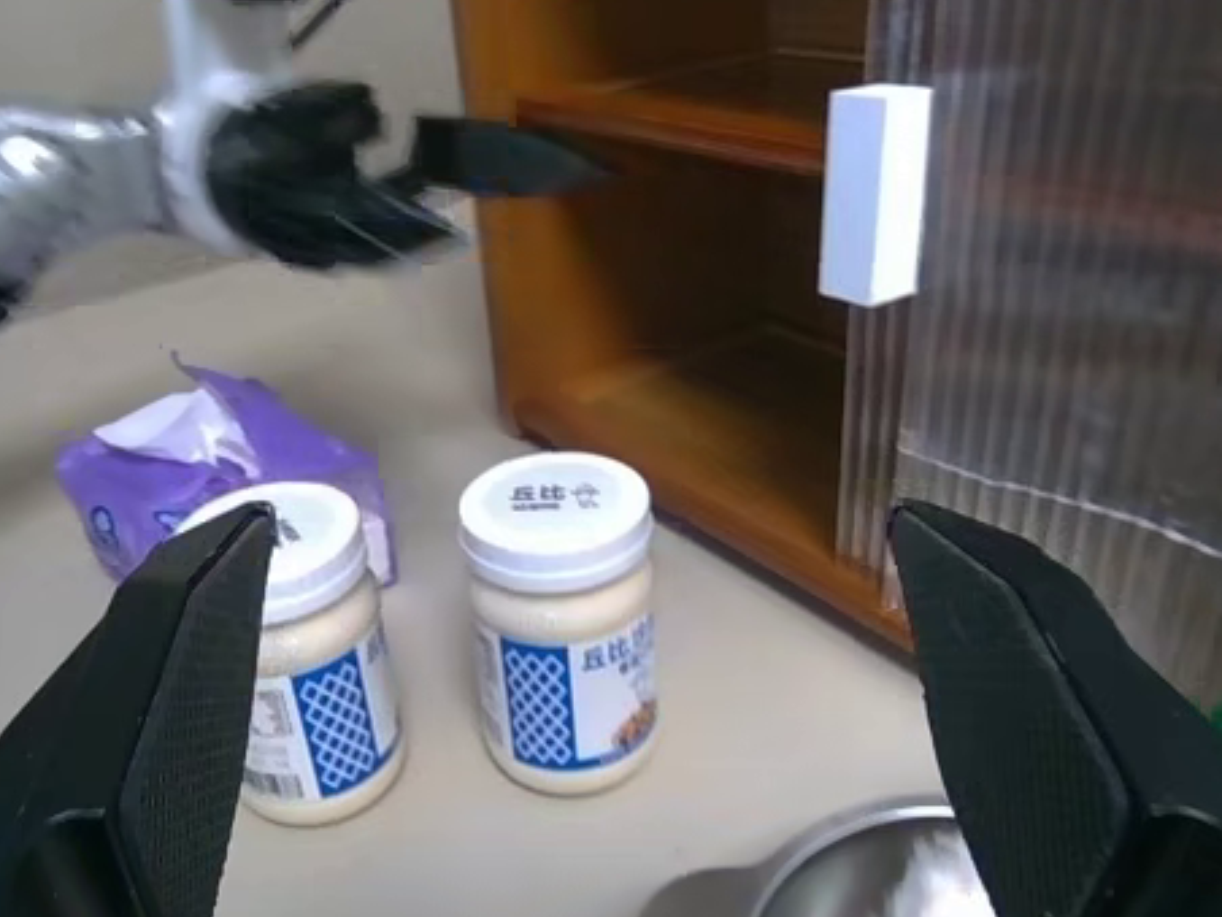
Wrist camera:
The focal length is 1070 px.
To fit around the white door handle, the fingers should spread 3 cm.
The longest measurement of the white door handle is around 6 cm.
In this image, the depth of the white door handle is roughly 28 cm.
